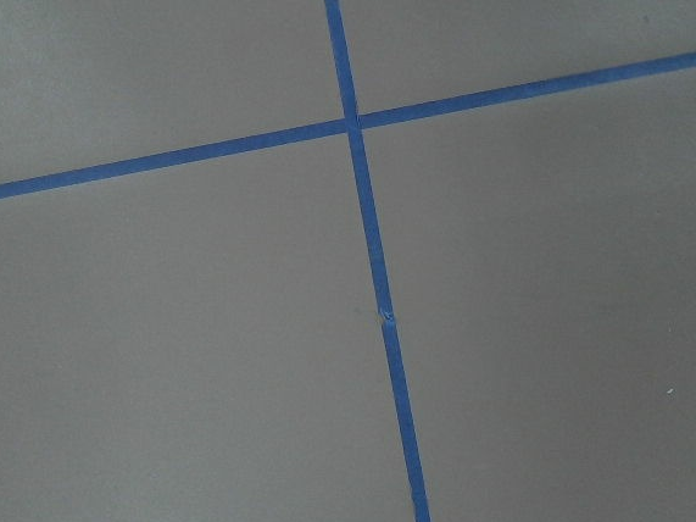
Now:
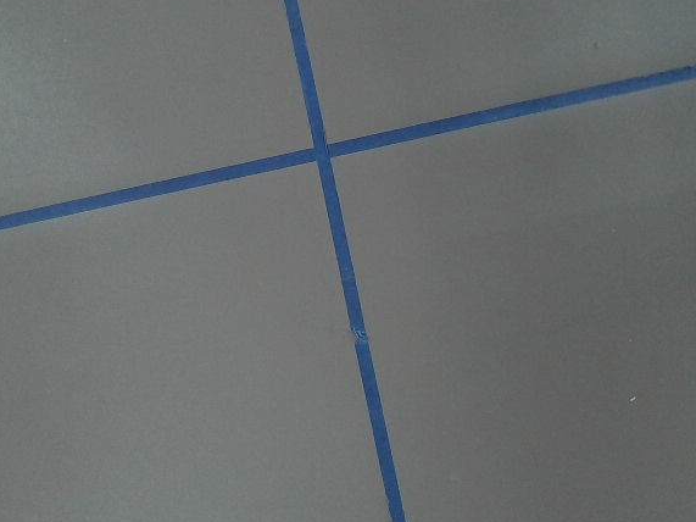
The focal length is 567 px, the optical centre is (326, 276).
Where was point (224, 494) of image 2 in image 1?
[241, 478]
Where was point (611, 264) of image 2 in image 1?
[653, 249]
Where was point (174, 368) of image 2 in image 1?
[192, 346]
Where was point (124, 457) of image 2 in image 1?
[138, 437]
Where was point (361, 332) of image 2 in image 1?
[388, 314]
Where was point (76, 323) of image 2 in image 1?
[89, 297]
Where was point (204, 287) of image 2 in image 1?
[224, 262]
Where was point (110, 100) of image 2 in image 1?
[129, 62]
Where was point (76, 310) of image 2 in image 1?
[89, 283]
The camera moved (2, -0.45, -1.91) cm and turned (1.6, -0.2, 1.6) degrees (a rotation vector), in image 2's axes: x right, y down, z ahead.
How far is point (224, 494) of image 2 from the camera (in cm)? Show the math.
In image 1: (241, 478)
Lens distortion: small
With the camera's turn undone = (241, 478) rotated by (-1.6, 0.2, -1.6) degrees = (248, 498)
Disparity in x = 248 - 224 = 24 px
Pixels from centre = 248 - 326 = -78 px
Depth = (focal length * move right - pixels from centre * move ahead) / disparity = (567 * 2 - (-78) * (-1.91)) / 24 = (1134 - 148.98) / 24 = 985.02 / 24 = 41.0 cm
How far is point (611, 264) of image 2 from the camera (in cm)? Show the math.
In image 1: (653, 249)
Lens distortion: small
With the camera's turn undone = (653, 249) rotated by (-1.6, 0.2, -1.6) degrees = (655, 256)
Disparity in x = 655 - 611 = 44 px
Pixels from centre = 655 - 326 = 329 px
Depth = (focal length * move right - pixels from centre * move ahead) / disparity = (567 * 2 - 329 * (-1.91)) / 44 = (1134 - (-628.39)) / 44 = 1762.39 / 44 = 40.1 cm
